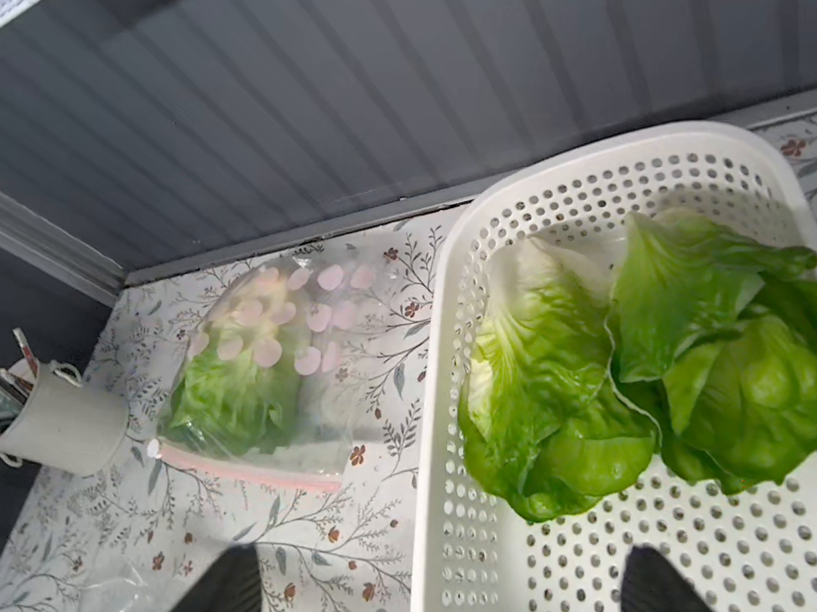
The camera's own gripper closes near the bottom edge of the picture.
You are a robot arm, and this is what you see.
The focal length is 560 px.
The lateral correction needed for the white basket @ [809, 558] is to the right.
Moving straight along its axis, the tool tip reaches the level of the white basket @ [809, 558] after 0.146 m.
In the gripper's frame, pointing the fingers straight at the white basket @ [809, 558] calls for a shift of 0.196 m right and 0.186 m down.
